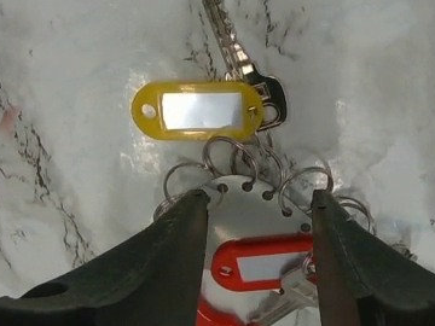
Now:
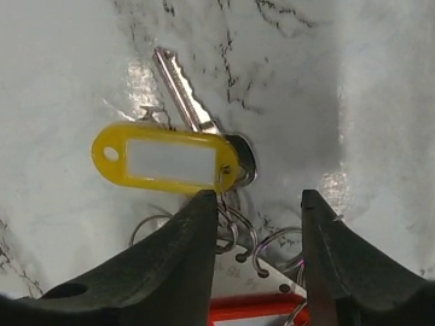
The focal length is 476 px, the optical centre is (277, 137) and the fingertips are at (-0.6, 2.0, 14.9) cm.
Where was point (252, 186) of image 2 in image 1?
[281, 129]
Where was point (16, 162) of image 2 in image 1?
[67, 95]
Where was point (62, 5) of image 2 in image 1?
out of view
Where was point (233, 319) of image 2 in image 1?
[255, 256]
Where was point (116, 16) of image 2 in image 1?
out of view
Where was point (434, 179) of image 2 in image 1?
out of view
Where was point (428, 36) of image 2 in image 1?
out of view
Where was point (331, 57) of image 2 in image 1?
[361, 10]
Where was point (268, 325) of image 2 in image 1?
[288, 264]
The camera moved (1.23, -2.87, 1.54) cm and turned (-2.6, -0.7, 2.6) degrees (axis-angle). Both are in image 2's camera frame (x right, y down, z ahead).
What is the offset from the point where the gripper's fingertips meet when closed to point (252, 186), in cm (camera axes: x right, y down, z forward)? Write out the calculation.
Same point in image 1: (281, 129)
Lens distortion: small
Corrected for the turn = (281, 129) rotated by (2.6, 0.7, -2.6) degrees = (286, 107)
Parallax in y = 107 − 186 = -79 px
Pixels from centre = 107 − 137 = -30 px
Depth = (focal length × move down − pixels from centre × move ahead) / parallax = (476 × (-2.87) − (-30) × 1.54) / (-79) = (-1366.12 − (-46.2)) / (-79) = -1319.92 / (-79) = 16.7 cm
Right of the camera = (x − centre x) × depth / focal length = (252 − 277) × 16.7 / 476 = -0.9 cm
Down from the camera = (y − centre y) × depth / focal length = (186 − 137) × 16.7 / 476 = 1.7 cm
Offset = (right, down, depth) − fingertips = (-0.9, 1.7, 16.7) − (-0.6, 2.0, 14.9) = (-0.3, -0.3, 1.8) cm
Is that point where the fingertips would close? maybe
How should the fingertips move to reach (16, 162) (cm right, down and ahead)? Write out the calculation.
Same point in image 1: (67, 95)
Lens distortion: small
Corrected for the turn = (67, 95) rotated by (2.6, 0.7, -2.6) degrees = (71, 83)
Parallax in y = 83 − 162 = -79 px
Pixels from centre = 83 − 137 = -54 px
Depth = (focal length × move down − pixels from centre × move ahead) / parallax = (476 × (-2.87) − (-54) × 1.54) / (-79) = (-1366.12 − (-83.16)) / (-79) = -1282.96 / (-79) = 16.2 cm
Right of the camera = (x − centre x) × depth / focal length = (16 − 277) × 16.2 / 476 = -8.9 cm
Down from the camera = (y − centre y) × depth / focal length = (162 − 137) × 16.2 / 476 = 0.9 cm
Offset = (right, down, depth) − fingertips = (-8.9, 0.9, 16.2) − (-0.6, 2.0, 14.9) = (-8.3, -1.1, 1.3) cm
Is that point where the fingertips would close? no
